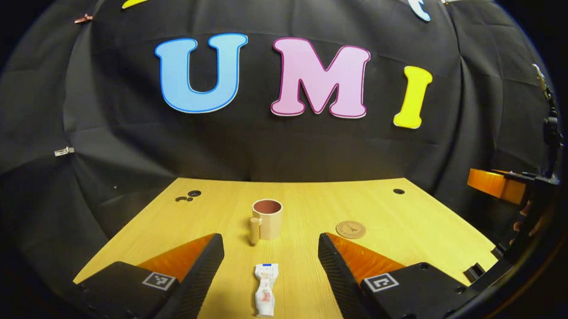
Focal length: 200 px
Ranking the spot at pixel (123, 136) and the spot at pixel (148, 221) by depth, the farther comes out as the spot at pixel (123, 136).
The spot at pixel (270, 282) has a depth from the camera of 30 cm.
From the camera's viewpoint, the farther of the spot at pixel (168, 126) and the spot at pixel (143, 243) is the spot at pixel (168, 126).
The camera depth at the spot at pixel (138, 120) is 58 cm.
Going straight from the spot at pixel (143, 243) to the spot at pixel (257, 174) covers 51 cm.
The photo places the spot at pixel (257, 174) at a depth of 75 cm.
